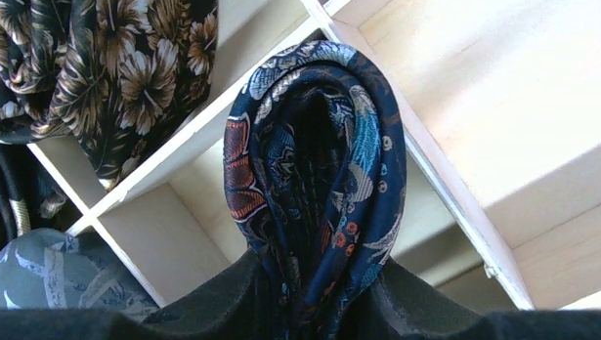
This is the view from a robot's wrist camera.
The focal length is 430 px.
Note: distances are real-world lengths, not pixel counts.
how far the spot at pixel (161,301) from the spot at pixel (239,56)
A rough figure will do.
4 inches
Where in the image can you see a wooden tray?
(446,186)
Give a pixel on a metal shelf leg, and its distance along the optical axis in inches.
no metal shelf leg in this image
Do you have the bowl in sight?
no
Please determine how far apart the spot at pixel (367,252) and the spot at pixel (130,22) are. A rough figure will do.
4 inches
